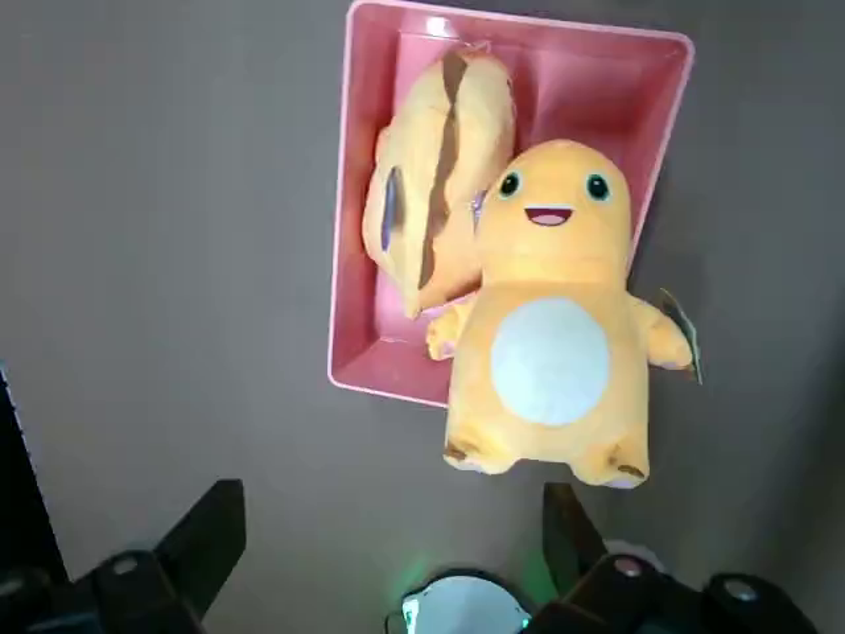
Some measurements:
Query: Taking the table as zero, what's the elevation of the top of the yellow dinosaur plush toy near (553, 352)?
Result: about 8.2 inches
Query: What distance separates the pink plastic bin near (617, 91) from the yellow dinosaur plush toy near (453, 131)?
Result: about 7.2 inches
